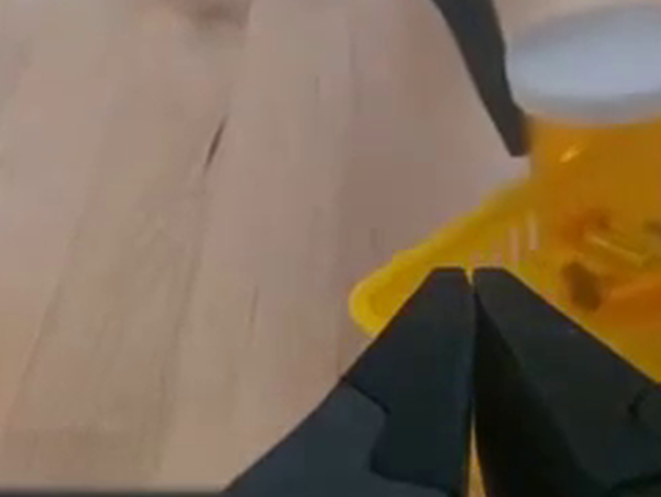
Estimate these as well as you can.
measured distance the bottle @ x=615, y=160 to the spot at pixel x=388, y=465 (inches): 5.9
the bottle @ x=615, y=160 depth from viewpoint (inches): 7.7
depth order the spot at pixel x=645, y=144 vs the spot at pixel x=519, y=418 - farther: spot at pixel x=645, y=144
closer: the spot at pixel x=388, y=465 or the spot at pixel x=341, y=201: spot at pixel x=388, y=465
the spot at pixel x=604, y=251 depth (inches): 8.4
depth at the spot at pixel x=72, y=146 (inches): 14.0
